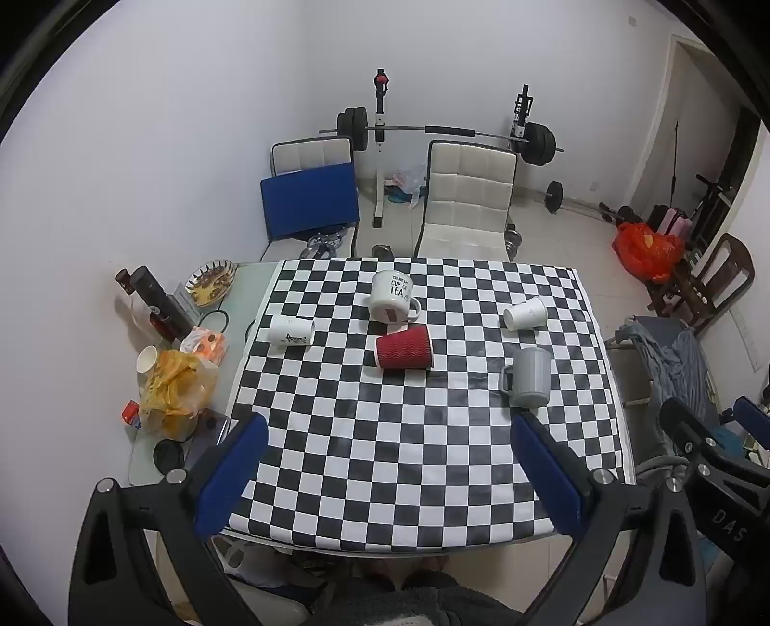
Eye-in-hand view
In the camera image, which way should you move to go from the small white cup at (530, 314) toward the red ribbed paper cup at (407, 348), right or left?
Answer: Left.
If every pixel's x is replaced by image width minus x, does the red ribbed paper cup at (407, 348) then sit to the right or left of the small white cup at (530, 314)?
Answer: Right.
